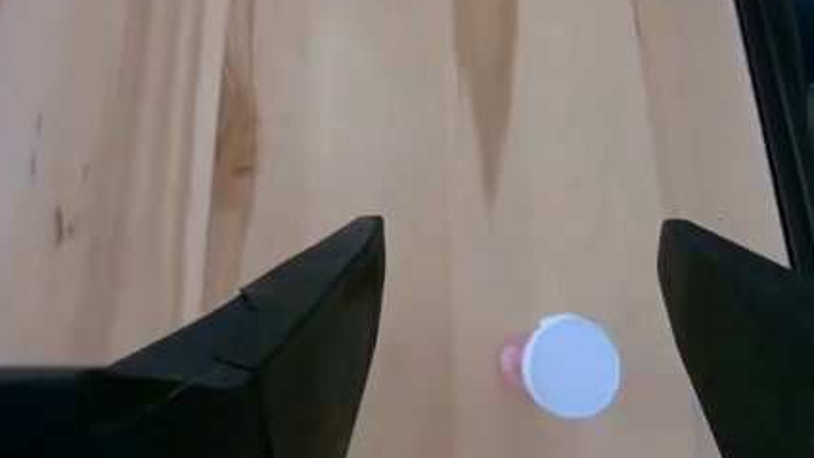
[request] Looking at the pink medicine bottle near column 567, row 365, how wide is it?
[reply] ~30mm
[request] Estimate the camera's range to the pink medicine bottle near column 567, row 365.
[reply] ~178mm
